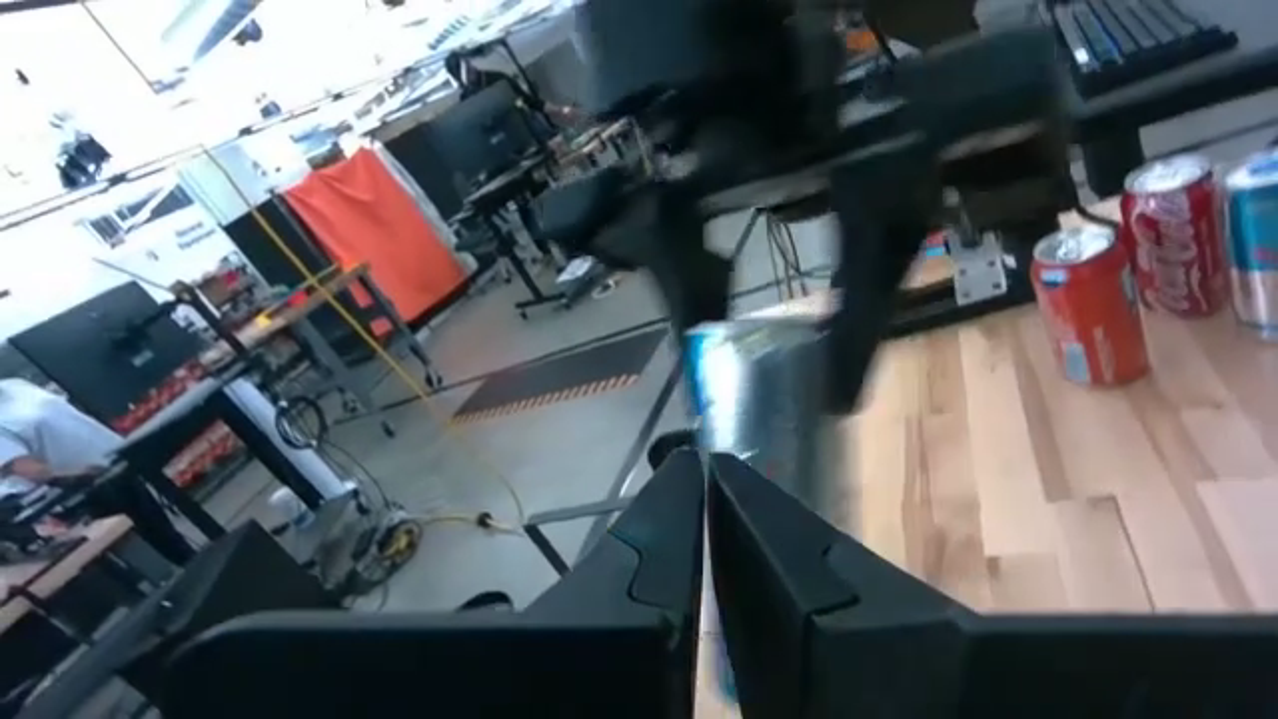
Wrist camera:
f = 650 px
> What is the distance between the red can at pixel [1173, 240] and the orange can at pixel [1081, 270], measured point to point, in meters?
0.104 metres
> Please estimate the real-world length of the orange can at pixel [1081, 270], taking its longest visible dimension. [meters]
0.131 metres
